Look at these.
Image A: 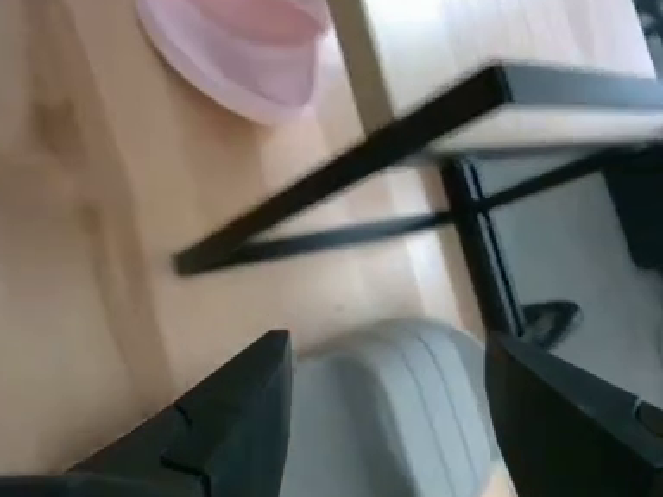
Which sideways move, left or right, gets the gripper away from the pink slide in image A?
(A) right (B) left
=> (A) right
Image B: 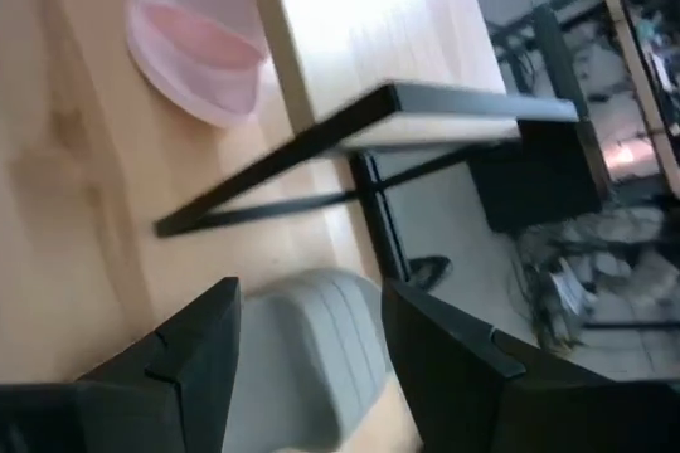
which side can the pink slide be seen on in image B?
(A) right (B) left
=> (B) left
